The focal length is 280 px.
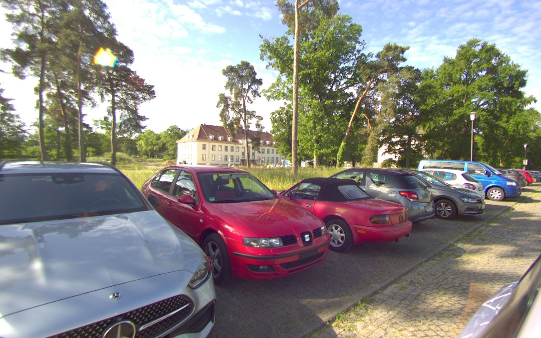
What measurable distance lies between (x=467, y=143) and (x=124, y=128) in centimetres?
6182

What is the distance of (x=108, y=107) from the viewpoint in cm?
3871

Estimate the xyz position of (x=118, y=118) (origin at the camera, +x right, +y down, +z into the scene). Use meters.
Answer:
(-23.20, -7.08, 43.73)

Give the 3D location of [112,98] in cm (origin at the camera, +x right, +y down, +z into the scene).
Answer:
(-2151, -899, 3900)

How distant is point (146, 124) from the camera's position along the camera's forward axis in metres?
43.7

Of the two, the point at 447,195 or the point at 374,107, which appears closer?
the point at 447,195

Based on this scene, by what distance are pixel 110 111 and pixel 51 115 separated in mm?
14378

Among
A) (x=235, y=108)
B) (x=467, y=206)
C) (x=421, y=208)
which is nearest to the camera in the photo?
(x=421, y=208)

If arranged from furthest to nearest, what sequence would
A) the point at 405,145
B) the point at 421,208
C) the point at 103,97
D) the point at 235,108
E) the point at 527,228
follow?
the point at 235,108
the point at 405,145
the point at 103,97
the point at 527,228
the point at 421,208

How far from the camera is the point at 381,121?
1761 inches

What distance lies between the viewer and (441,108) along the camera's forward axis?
1901 inches

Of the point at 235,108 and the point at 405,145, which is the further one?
the point at 235,108

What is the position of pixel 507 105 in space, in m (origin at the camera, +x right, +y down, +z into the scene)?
(46.84, -11.26, 54.48)

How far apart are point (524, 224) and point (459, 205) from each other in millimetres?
1562

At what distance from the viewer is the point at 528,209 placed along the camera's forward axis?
10.7 meters

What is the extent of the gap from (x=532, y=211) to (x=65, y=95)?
56.4 meters

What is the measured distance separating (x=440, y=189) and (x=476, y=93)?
62487 millimetres

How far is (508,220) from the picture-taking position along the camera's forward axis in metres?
8.58

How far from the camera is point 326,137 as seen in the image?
45695 millimetres

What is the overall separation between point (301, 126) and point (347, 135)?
7907mm

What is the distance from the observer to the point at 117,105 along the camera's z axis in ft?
130

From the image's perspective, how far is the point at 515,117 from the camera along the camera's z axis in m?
50.4

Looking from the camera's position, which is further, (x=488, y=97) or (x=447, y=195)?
(x=488, y=97)
